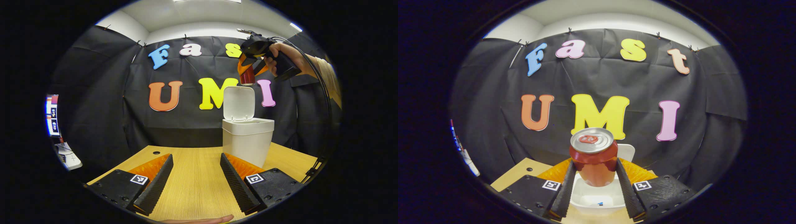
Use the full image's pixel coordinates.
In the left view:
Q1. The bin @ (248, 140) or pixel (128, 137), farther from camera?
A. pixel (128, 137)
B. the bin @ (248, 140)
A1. A

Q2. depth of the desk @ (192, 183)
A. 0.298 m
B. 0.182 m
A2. A

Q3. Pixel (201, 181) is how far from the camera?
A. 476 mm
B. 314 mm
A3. B

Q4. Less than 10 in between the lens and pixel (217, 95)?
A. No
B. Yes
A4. A

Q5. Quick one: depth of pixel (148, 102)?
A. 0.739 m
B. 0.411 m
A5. A

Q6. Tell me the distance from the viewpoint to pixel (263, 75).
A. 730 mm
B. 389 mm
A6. A

